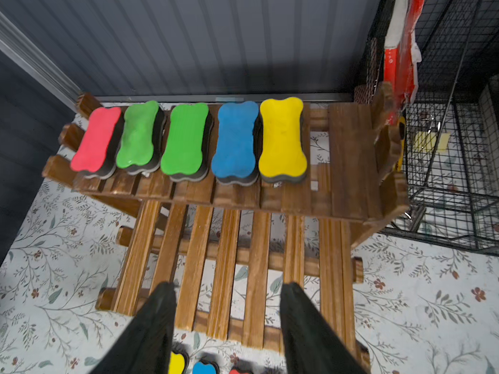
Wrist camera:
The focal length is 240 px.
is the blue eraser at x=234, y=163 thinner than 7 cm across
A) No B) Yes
B
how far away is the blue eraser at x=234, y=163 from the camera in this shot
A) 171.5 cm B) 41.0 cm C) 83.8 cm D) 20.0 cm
D
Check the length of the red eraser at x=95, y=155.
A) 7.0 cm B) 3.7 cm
A
